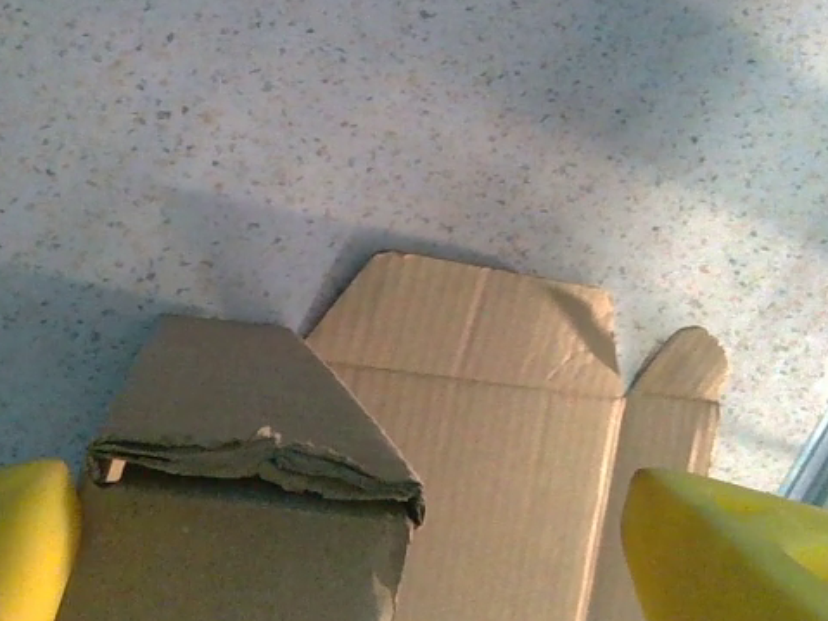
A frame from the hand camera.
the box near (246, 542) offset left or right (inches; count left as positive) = 0.6
